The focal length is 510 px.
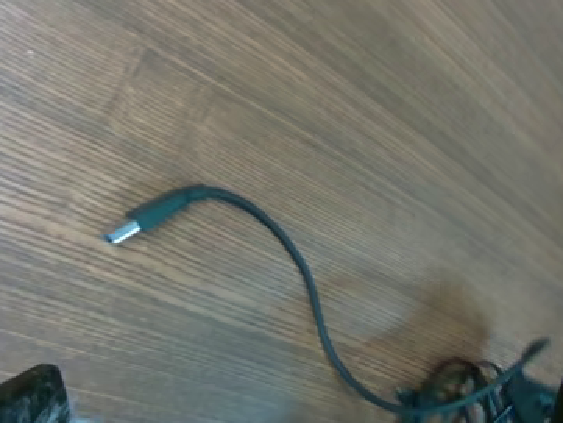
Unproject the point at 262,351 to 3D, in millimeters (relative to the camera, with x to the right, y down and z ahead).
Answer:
(-9, 72, 261)

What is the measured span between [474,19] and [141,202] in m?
0.280

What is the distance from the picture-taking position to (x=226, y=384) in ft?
0.820

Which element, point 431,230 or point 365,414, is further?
point 431,230

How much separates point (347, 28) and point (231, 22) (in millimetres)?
77

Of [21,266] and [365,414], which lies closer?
[21,266]

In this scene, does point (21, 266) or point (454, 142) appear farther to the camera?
point (454, 142)

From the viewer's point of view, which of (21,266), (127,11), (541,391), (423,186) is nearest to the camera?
(21,266)

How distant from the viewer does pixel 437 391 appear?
32.6 centimetres

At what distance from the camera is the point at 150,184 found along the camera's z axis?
0.236 meters

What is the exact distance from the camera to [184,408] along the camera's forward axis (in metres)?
0.239

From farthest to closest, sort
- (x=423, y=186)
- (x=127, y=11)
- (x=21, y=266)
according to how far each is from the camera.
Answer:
(x=423, y=186) → (x=127, y=11) → (x=21, y=266)

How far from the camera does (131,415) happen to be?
0.226m

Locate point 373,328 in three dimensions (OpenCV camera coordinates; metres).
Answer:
(0.055, 0.070, 0.300)

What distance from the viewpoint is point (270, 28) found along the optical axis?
0.273 metres

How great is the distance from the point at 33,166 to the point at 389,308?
0.680ft

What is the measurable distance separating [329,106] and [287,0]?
6.2 cm

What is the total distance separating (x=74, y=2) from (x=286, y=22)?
0.108 metres

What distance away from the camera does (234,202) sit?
257 mm

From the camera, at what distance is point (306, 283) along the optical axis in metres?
0.277

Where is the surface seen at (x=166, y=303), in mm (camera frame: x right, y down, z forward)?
(-53, 42, 236)

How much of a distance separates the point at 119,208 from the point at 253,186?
0.223ft

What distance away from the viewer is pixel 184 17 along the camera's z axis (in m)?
0.248
